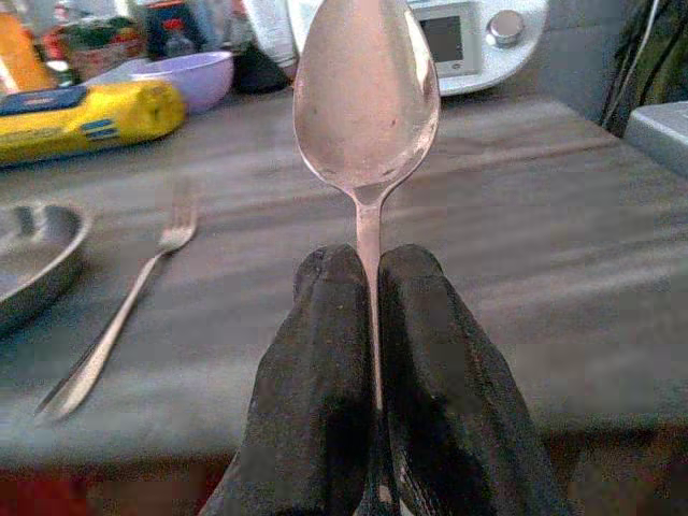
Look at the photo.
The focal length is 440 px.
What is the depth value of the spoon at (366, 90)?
121 millimeters
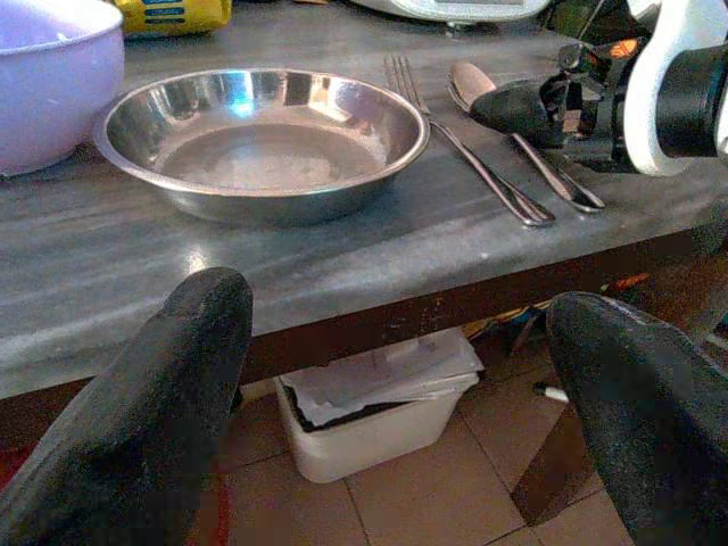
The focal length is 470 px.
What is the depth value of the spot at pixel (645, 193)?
257 millimeters
